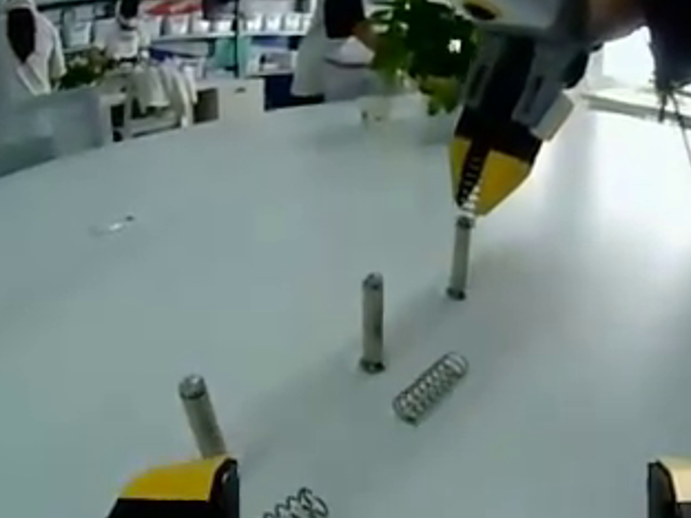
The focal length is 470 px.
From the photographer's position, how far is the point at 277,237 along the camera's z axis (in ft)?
1.494

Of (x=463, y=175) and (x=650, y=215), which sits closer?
(x=463, y=175)

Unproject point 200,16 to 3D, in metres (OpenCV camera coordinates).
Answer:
(-1.367, -2.128, 3.638)

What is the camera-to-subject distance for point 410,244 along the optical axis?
0.438m

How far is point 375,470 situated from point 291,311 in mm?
153

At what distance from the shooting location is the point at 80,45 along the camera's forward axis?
3221mm

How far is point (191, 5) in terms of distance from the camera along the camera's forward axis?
3.646 meters

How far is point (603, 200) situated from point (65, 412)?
651 millimetres

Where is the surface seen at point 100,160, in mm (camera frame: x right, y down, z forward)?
(-504, -195, 844)

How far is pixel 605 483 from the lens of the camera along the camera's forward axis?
0.176 meters

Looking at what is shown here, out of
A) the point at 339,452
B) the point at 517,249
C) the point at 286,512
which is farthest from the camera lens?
the point at 517,249

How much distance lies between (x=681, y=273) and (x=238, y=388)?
0.403 meters

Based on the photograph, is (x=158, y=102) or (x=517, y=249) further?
(x=158, y=102)

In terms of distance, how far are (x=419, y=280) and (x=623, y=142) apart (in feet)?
3.079

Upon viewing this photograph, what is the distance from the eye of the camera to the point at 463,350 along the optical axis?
0.281m

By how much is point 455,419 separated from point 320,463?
7.4 cm

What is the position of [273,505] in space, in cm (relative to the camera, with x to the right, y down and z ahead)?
(-3.5, 10.6, 18.1)

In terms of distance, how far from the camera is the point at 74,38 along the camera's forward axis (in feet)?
10.385

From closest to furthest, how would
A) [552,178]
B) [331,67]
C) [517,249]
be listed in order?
[517,249]
[552,178]
[331,67]

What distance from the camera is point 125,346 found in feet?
0.946

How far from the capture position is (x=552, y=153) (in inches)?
32.94

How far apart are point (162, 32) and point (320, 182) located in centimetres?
387.6

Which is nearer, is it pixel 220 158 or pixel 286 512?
pixel 286 512
